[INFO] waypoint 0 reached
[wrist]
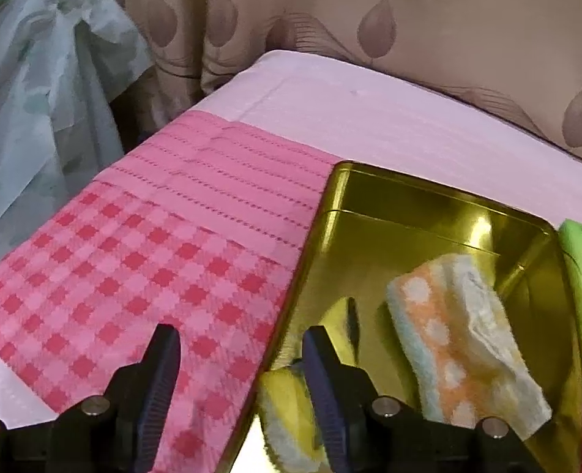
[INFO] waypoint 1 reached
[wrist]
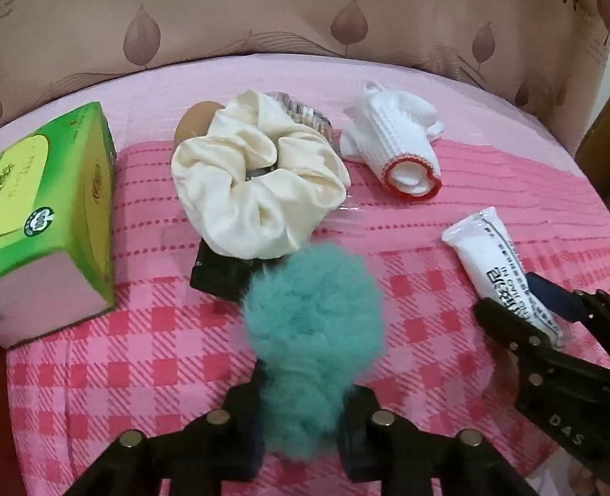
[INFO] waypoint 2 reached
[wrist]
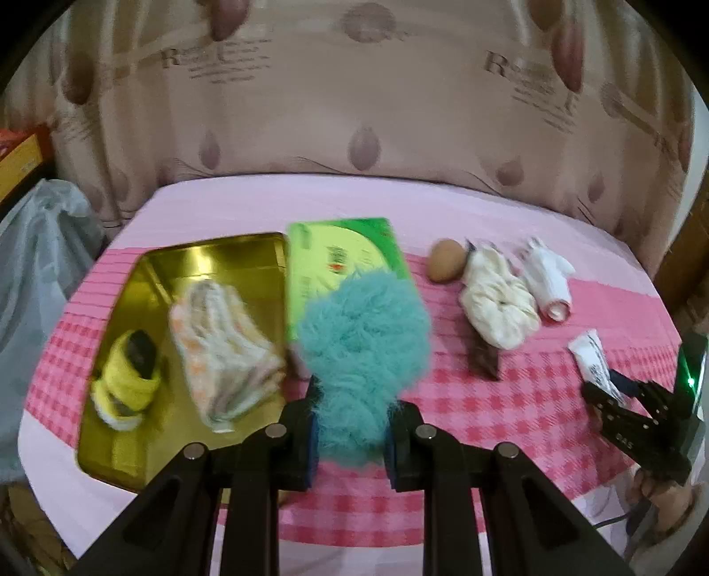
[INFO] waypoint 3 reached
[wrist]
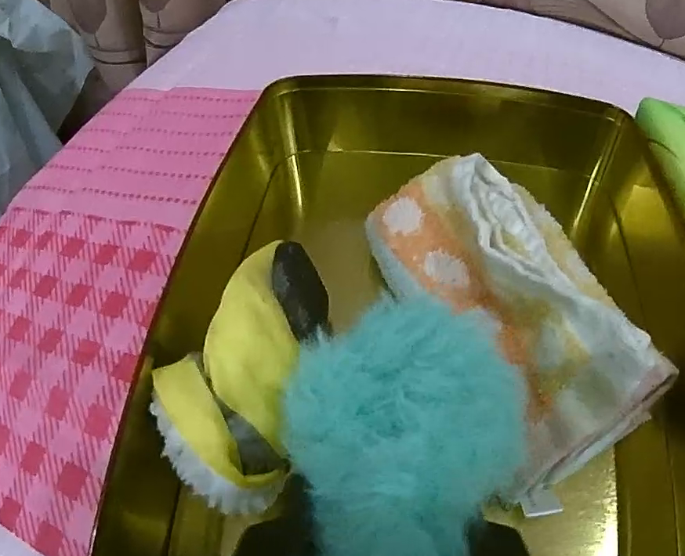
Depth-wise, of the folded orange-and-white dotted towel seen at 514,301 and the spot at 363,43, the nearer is the folded orange-and-white dotted towel seen at 514,301.
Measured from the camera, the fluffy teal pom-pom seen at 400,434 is 0.10 m away.
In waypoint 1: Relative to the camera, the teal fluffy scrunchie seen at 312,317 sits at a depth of 0.11 m.
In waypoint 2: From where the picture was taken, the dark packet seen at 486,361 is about 0.22 m away.
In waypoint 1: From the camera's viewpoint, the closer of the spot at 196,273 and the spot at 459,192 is the spot at 196,273.
